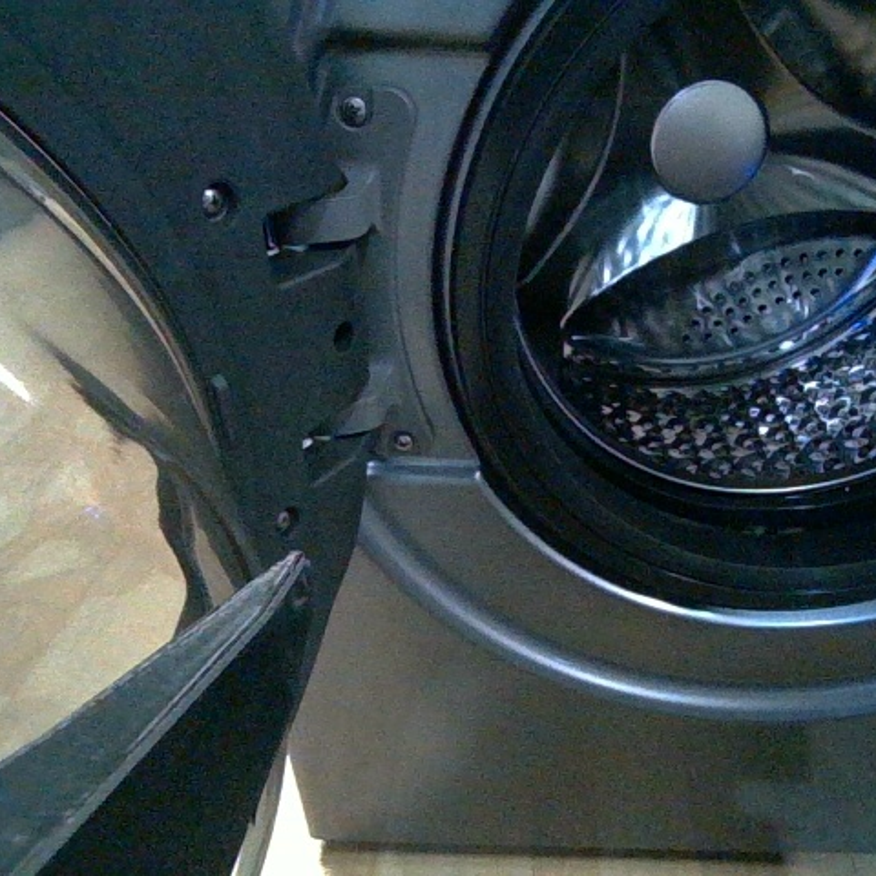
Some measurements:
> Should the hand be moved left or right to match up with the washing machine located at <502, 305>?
From what I can see, left.
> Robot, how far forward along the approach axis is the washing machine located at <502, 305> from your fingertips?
239 mm forward.
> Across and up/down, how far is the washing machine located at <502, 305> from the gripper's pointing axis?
Go 25 mm left and 42 mm down.
